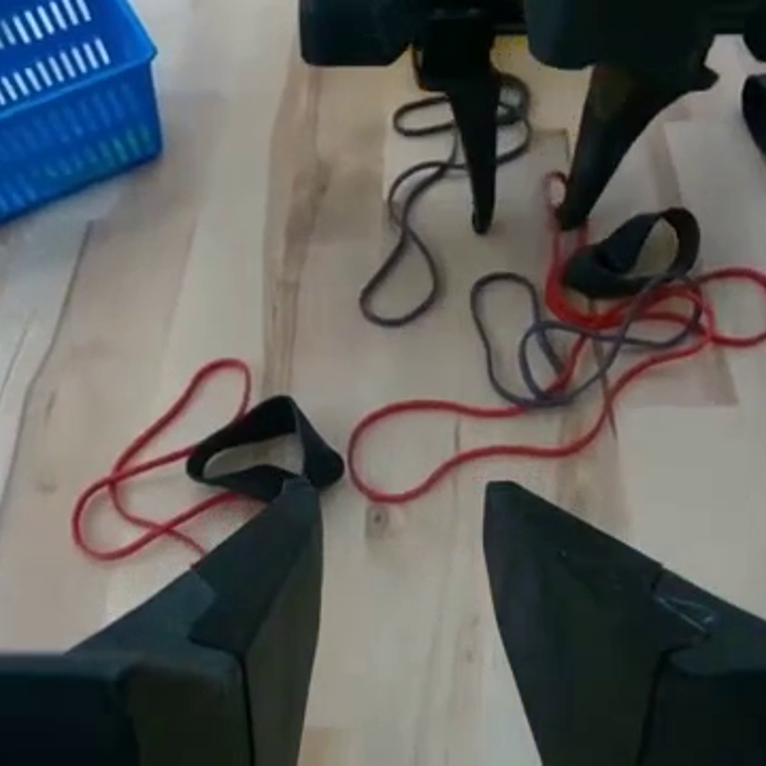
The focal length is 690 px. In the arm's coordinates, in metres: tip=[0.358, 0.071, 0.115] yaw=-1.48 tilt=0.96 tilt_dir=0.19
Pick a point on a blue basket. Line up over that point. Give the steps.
Blue basket: at (7, 141)
Spot straight below the gripper: (434, 678)
Offset right in the image: about -0.171 m
Offset up in the image: about 0.220 m
Image right, in the arm's axes = (cos(yaw), sin(yaw)) = (cos(-1.48), sin(-1.48)) = (0.091, -0.996)
Image up, in the arm's axes = (-sin(yaw), cos(yaw)) = (0.996, 0.091)
Move = offset right * image right + offset up * image up = -0.171 * (0.091, -0.996) + 0.220 * (0.996, 0.091) = (0.204, 0.190) m
Target = tip + move = (0.358, 0.071) + (0.204, 0.190) = (0.562, 0.261) m
Length of the move = sqrt(0.204^2 + 0.190^2) = 0.279 m
Already lined up (within 0.02 m)? 0.279 >= 0.02, so no
